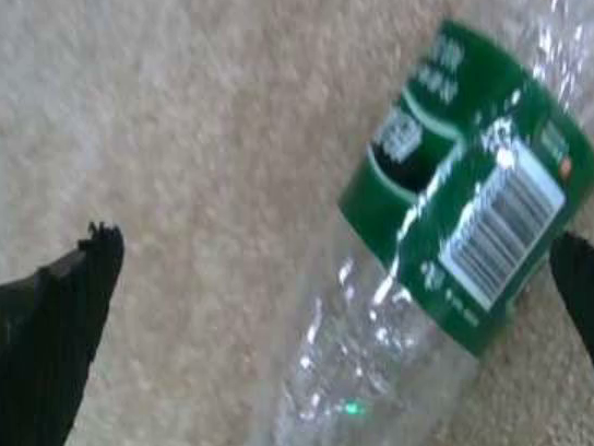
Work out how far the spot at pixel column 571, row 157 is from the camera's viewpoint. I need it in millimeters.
about 144 millimeters
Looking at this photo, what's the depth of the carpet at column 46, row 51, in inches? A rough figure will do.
about 11 inches
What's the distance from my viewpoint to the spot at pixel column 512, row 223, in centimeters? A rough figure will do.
about 14 centimeters
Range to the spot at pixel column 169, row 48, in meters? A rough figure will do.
about 0.26 meters
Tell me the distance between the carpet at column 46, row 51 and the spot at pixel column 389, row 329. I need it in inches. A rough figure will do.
about 9 inches
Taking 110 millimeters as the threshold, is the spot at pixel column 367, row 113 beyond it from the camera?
yes
